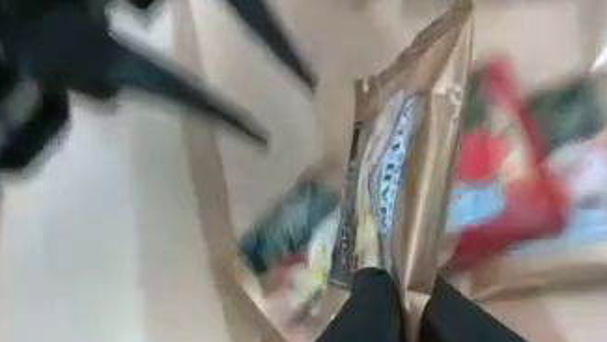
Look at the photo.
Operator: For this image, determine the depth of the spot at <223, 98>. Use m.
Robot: 0.281
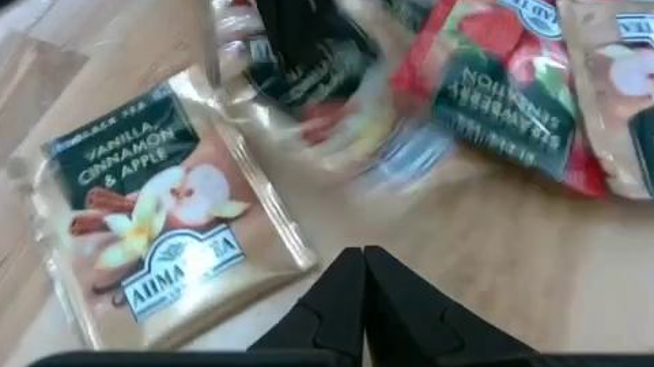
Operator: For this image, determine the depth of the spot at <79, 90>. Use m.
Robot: 0.173
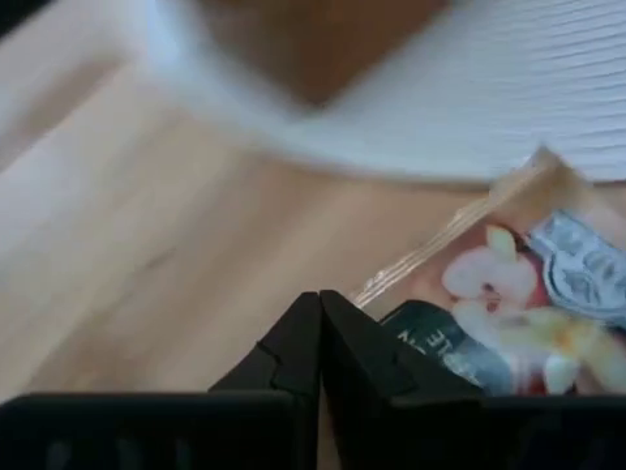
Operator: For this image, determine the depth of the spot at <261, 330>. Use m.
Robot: 0.127
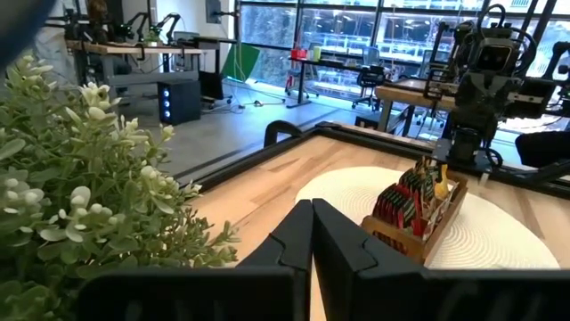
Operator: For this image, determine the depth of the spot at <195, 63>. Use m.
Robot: 3.644
